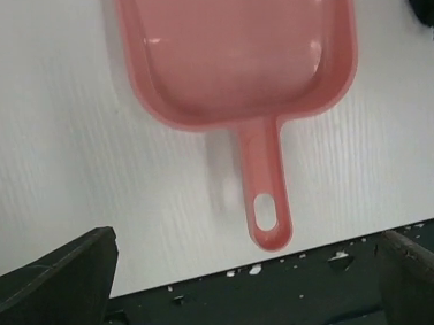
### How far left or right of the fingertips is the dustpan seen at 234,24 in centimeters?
0.6 to the left

